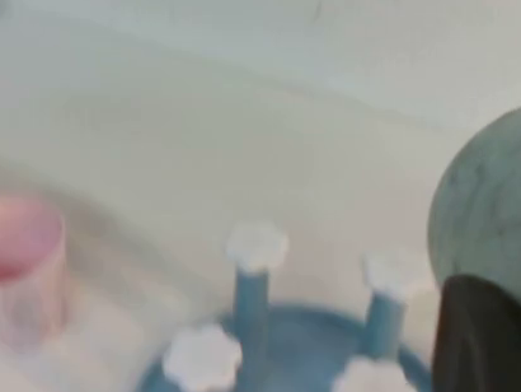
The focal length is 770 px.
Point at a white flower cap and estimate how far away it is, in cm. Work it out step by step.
Position in the image: (203, 357)
Edges: (162, 369), (241, 354)
Size in pixels = √((241 - 162)² + (369 - 354)²) = 80 px
Real size ≈ 3.2 cm
Distance from the camera = focal length · real size / size in pixels = 770 · 3.2 / 80 = 30.8 cm
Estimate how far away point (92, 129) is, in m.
0.650
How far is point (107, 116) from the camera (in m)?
0.661
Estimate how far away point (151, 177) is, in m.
0.603
